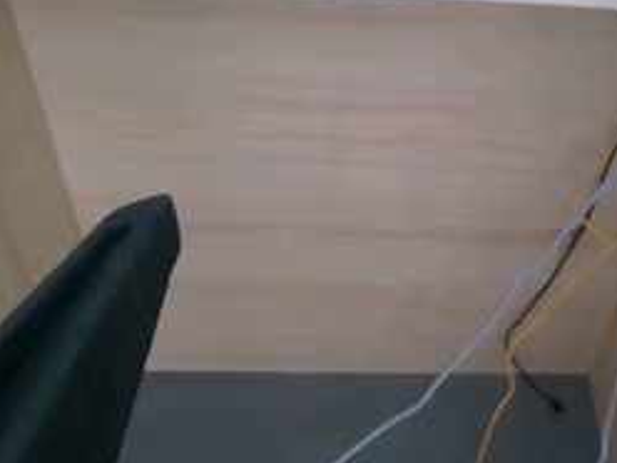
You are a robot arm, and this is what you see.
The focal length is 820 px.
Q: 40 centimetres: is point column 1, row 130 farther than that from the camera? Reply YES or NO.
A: YES
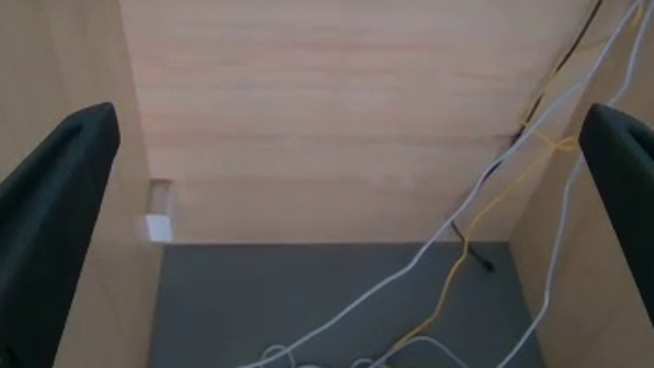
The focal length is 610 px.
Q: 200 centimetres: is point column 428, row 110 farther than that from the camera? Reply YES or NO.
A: NO
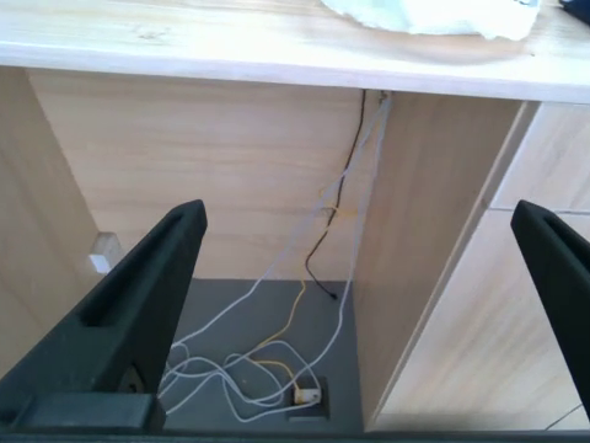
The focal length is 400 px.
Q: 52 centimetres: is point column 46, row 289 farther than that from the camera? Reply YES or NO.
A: YES
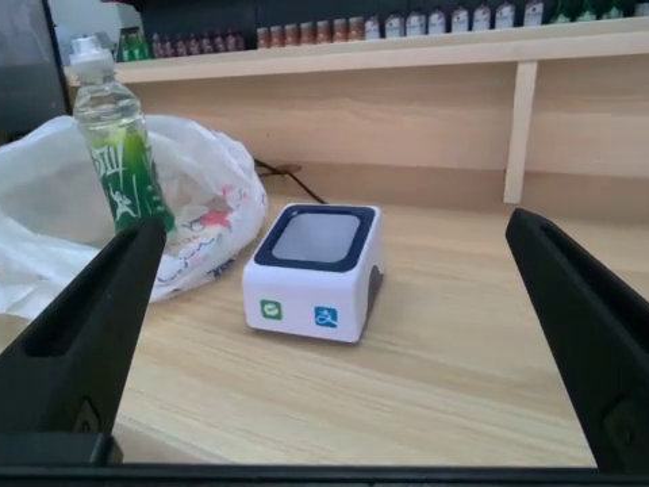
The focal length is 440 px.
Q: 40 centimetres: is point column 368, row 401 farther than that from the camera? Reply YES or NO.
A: NO
